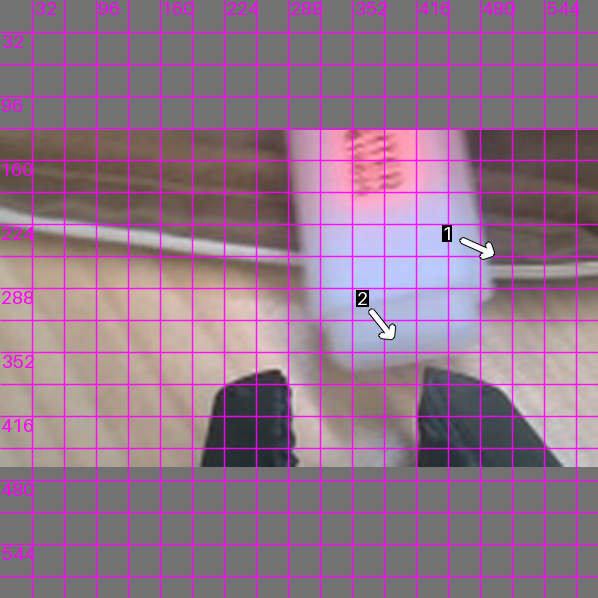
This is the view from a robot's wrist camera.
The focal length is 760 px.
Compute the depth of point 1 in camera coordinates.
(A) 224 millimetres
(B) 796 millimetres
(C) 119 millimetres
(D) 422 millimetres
C
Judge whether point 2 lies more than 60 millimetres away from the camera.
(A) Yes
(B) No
A
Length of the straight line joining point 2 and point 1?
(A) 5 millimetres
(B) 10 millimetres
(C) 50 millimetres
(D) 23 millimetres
D
